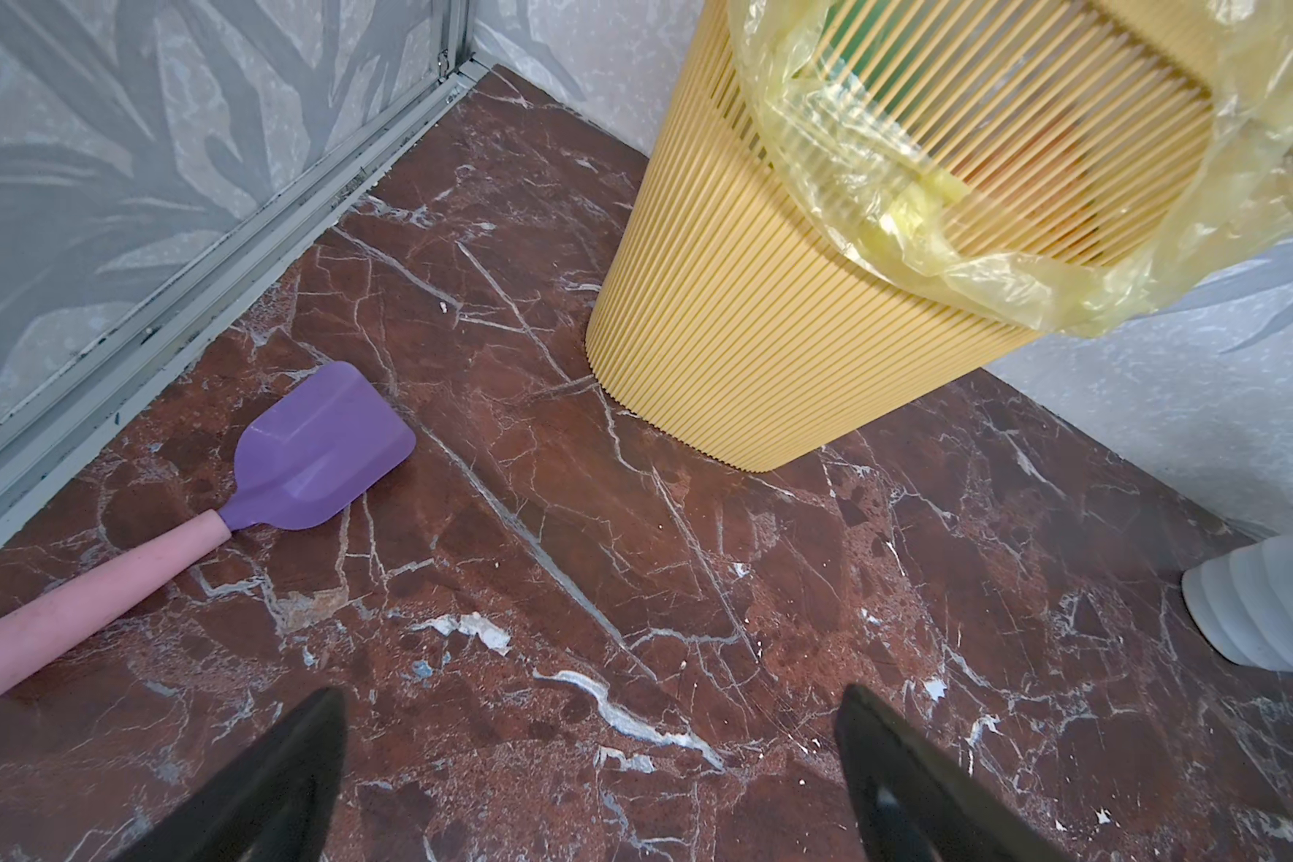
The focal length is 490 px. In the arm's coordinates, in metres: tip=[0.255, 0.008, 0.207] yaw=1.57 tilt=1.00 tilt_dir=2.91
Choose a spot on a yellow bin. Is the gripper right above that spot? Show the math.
Yellow bin: at (749, 339)
Spot straight below the gripper: (458, 724)
Error right in the picture ~ 0.117 m
Error up in the picture ~ 0.165 m
Picture right, in the arm's axes = (cos(yaw), sin(yaw)) = (cos(1.57), sin(1.57)) = (0.001, 1.000)
Picture up, in the arm's axes = (-sin(yaw), cos(yaw)) = (-1.000, 0.001)
Move = error right * picture right + error up * picture up = 0.117 * (0.001, 1.000) + 0.165 * (-1.000, 0.001) = (-0.165, 0.117) m
New position = tip + move = (0.255, 0.008) + (-0.165, 0.117) = (0.090, 0.125) m
Distance to move = sqrt((-0.165)**2 + 0.117**2) = 0.202 m
Lined up (within 0.02 m)? 0.202 >= 0.02, so no
